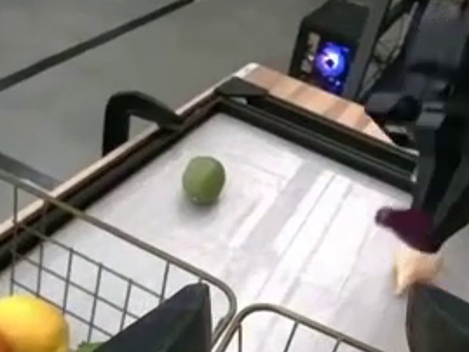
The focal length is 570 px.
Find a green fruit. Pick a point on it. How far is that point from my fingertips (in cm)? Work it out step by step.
Where the fingertips would meet: pixel (311, 313), depth ≈ 11.0 cm
Green fruit: pixel (204, 175), depth ≈ 60.5 cm
Forward = object depth - fingertip depth = 60.5 - 11.0 = 49.5 cm
Right of the fingertips ≈ -6.8 cm
Down from the fingertips ≈ -6.2 cm
Straight-line distance = √(forward² + right² + down²) = √(49.5² + (-6.8)² + (-6.2)²) = 50.3 cm
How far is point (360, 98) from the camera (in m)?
2.25
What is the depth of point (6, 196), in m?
1.81
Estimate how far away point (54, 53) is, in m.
2.63
